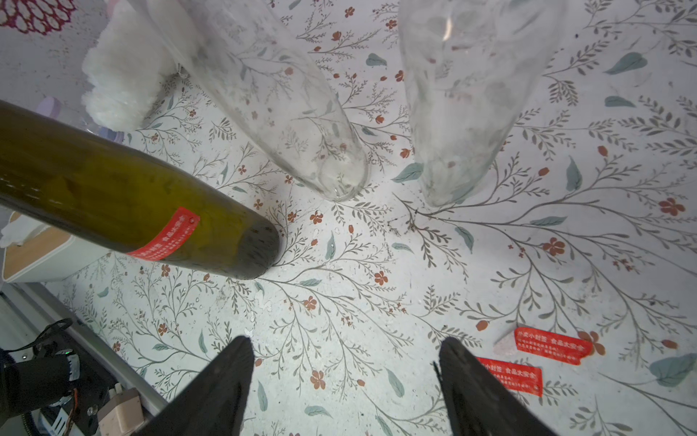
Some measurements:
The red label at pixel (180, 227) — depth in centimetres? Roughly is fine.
Maybe 19cm.
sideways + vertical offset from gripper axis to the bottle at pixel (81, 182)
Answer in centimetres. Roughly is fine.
Shift 16cm left and 4cm up.
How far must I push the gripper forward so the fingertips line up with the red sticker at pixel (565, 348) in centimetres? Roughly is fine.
Around 8cm forward.
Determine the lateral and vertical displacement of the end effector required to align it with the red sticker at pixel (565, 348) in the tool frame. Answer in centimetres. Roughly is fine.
Move the gripper 19cm right and 10cm down.
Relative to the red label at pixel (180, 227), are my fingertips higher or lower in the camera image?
The fingertips are lower in the camera image.
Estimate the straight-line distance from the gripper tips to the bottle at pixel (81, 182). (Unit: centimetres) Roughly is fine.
Something like 18cm.
